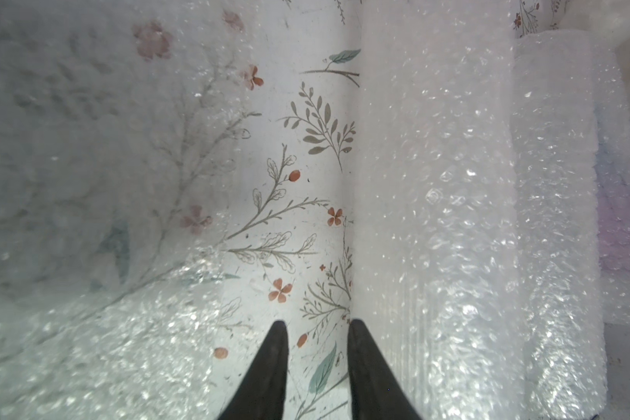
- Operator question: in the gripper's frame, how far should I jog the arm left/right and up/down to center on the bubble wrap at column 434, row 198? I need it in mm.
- 50 millimetres right, 32 millimetres up
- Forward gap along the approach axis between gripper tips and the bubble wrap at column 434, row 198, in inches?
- 1.5 inches
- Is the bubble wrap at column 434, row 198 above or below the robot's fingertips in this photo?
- above
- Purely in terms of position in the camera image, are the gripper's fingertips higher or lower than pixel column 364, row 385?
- higher
